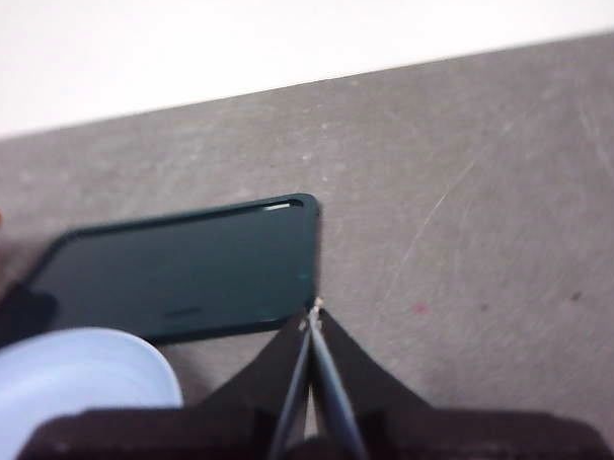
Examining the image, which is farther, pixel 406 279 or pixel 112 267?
pixel 112 267

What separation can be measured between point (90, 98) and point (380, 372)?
0.833 m

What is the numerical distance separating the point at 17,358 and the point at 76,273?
4.31 inches

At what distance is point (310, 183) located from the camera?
1.502 ft

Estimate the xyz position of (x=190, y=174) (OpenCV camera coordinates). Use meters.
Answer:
(-0.136, -0.065, 0.537)

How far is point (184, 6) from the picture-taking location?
69.4 centimetres

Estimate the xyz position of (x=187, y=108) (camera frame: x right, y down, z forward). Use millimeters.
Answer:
(-196, -199, 756)

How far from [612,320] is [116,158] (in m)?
0.593

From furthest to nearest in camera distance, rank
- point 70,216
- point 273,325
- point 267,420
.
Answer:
point 70,216 > point 273,325 > point 267,420

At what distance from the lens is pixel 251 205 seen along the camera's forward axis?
0.430 m

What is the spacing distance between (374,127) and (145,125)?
1.279ft

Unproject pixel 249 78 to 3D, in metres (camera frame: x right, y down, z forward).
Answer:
(-0.093, -0.248, 0.749)

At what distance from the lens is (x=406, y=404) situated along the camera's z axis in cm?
7.9

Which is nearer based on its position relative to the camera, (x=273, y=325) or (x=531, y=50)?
(x=273, y=325)

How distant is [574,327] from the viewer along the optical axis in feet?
0.840

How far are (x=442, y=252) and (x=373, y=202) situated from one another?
9.5cm

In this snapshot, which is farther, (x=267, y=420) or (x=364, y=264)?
(x=364, y=264)

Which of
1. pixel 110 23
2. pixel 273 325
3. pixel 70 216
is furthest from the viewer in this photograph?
pixel 110 23

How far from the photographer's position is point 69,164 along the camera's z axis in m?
0.651

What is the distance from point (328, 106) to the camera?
0.630m

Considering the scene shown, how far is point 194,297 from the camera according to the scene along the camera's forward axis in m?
0.337

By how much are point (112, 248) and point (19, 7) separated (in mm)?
537

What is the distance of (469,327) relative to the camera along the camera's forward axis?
0.888 ft
